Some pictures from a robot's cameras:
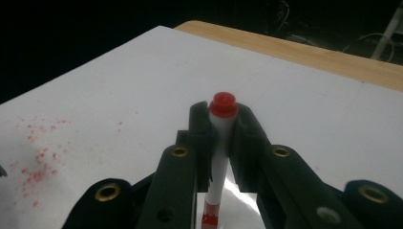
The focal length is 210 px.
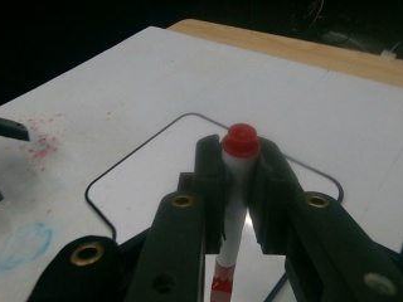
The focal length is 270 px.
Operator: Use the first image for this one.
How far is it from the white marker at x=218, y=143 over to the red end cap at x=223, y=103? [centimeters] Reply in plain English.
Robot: Measured in 3D, the distance from the white marker at x=218, y=143 to the red end cap at x=223, y=103 is 1.9 centimetres.
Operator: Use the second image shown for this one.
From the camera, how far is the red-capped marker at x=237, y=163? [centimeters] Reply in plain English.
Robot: From the lens, the red-capped marker at x=237, y=163 is about 8.7 centimetres away.
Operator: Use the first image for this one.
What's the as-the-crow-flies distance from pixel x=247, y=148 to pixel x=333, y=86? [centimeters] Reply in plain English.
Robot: Taking depth into account, pixel x=247, y=148 and pixel x=333, y=86 are 24.0 centimetres apart.
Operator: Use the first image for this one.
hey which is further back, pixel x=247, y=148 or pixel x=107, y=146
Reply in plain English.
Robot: Of the pair pixel x=247, y=148 and pixel x=107, y=146, the one farther out is pixel x=107, y=146.
